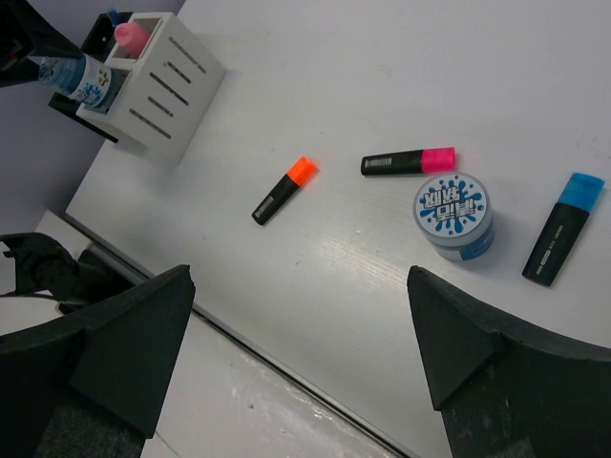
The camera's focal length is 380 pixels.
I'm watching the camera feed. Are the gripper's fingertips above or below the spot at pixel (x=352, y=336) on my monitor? above
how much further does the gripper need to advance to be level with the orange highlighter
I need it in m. 0.282
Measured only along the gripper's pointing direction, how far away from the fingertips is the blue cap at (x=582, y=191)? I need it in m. 0.152
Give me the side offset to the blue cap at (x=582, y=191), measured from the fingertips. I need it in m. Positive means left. -0.240
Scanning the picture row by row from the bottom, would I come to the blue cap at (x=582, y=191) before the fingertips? no
